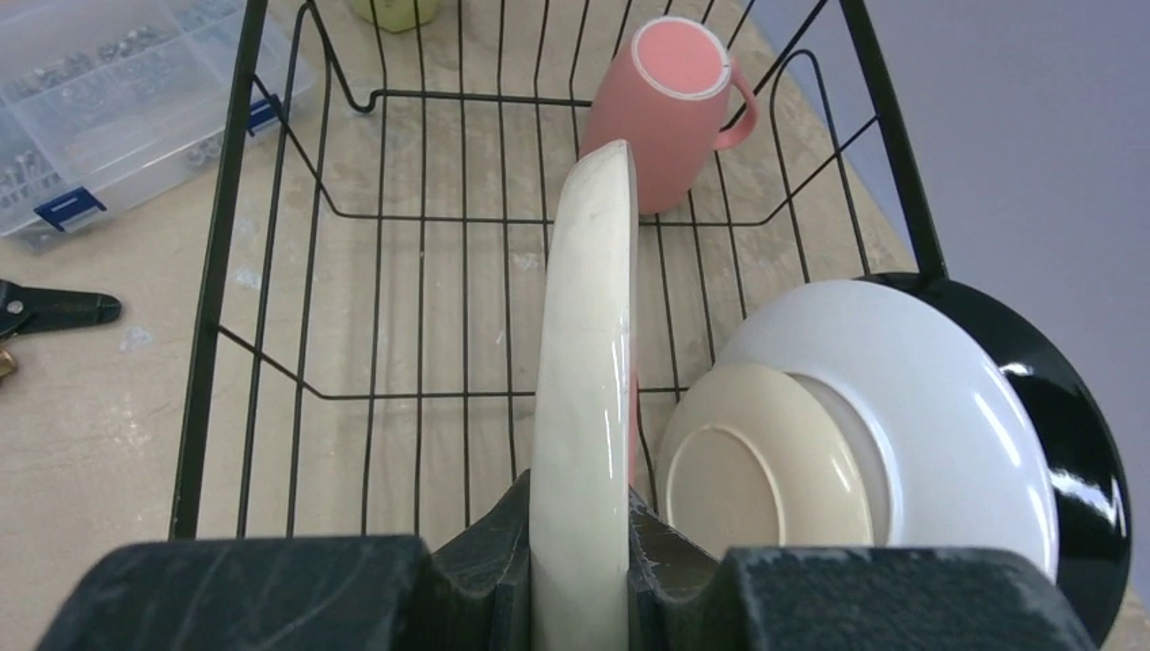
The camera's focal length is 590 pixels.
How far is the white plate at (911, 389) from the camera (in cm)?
23.4
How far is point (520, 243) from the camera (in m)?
0.405
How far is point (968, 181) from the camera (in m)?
0.422
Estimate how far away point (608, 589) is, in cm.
8.2
